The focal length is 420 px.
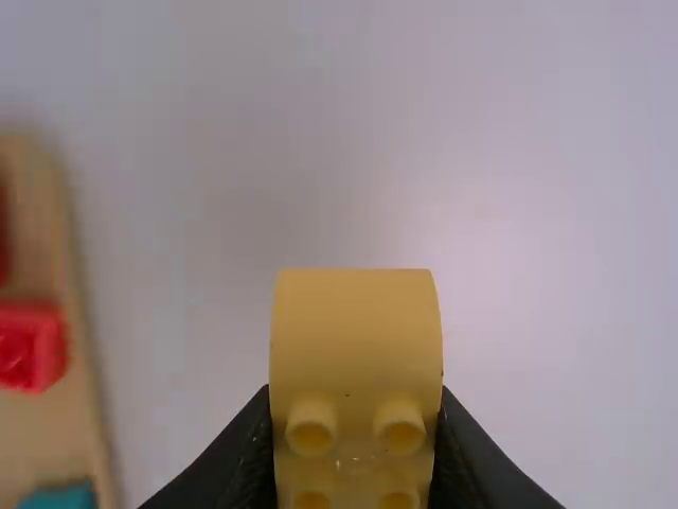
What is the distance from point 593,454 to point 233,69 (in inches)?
9.87

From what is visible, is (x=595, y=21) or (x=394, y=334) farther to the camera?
(x=595, y=21)

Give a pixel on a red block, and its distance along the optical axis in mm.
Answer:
[42, 344], 169 mm

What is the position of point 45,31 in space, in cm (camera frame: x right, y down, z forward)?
(-12.4, -9.3, 16.8)

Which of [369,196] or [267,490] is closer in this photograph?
[267,490]

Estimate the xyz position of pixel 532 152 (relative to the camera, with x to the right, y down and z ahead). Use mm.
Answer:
(80, -46, 179)

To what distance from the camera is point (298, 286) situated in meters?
0.079

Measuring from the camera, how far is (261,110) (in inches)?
6.87

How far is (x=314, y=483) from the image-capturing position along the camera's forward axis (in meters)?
0.076

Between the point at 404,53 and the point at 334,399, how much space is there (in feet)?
0.490

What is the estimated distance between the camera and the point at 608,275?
0.622 ft

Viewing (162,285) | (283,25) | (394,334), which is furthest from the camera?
(162,285)

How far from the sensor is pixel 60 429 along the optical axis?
0.651 ft

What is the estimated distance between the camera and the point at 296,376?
0.072 m

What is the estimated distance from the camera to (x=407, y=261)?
188mm

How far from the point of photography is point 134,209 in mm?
182

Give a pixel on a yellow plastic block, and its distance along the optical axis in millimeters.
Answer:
(354,328), 73 millimeters

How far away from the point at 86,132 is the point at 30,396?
0.417ft

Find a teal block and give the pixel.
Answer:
[65,498]

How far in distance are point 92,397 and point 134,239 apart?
0.262 feet
